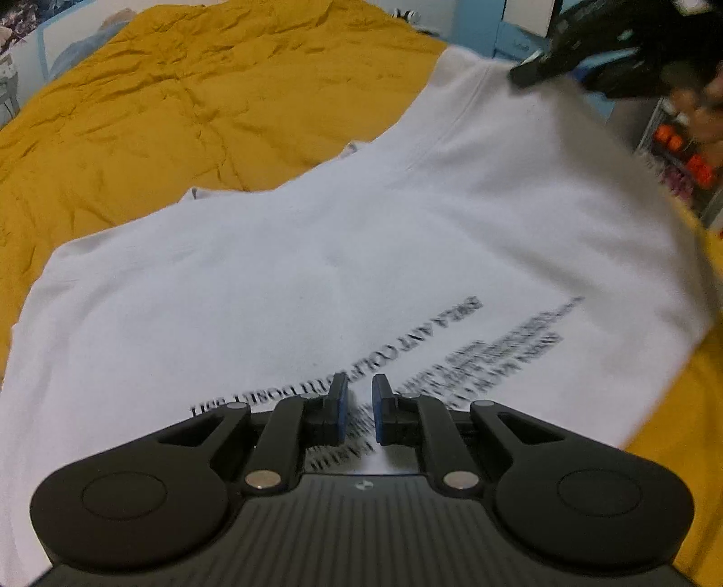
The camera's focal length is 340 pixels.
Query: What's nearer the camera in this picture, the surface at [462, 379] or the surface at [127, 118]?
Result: Comparing how far the surface at [462, 379] and the surface at [127, 118] are from the camera, the nearer is the surface at [462, 379].
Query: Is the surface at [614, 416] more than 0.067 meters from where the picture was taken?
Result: Yes.
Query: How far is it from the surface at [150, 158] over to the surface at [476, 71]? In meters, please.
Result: The real-world distance between the surface at [150, 158] and the surface at [476, 71] is approximately 0.36 meters.
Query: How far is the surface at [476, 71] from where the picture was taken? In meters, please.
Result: In this image, the depth of the surface at [476, 71] is roughly 0.21 meters.
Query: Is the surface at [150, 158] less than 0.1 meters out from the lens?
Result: No.
